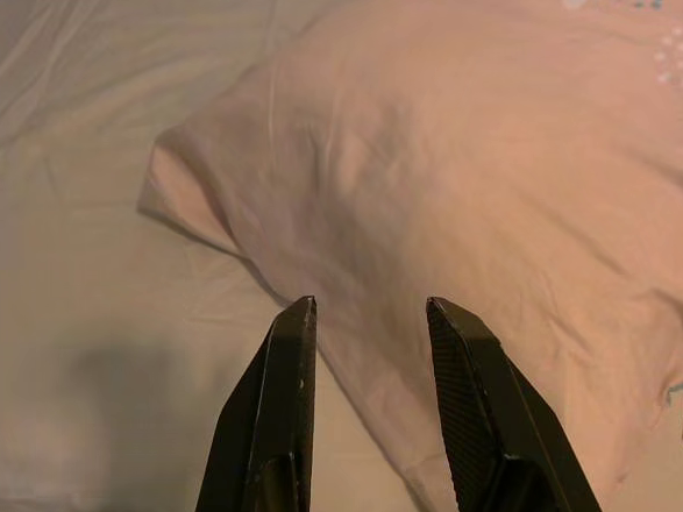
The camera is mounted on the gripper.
Q1. Please verify whether the lens is less than 0.1 m from pixel <659, 0>. (yes/no)
A1. No.

Q2. what is distance of pixel <383, 56> to the camera
[m]
A2. 0.283 m.

Q3. Estimate the distance between the camera and pixel <568, 271>. [m]
A3. 0.226 m.

Q4. Give me the range from the camera to pixel <589, 40>. [m]
A4. 0.277 m.

Q5. Let me know the depth of pixel <583, 509>. [m]
A5. 0.065 m.

Q6. what depth is pixel <350, 212> at
[m]
A6. 0.262 m.

Q7. Report the point-to-point distance between pixel <350, 212> and pixel <383, 56>. [m]
A7. 0.100 m.

